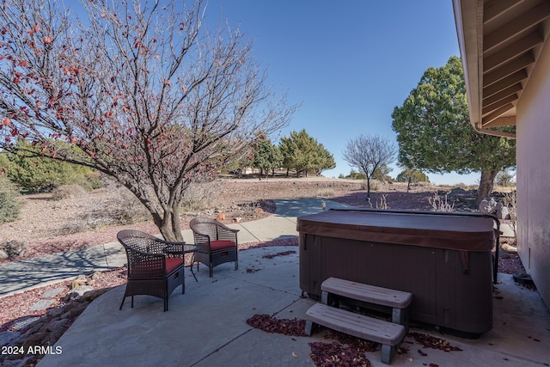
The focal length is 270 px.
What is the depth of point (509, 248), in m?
5.71
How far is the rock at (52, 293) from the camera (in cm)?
416.8
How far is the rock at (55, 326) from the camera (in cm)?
287.0
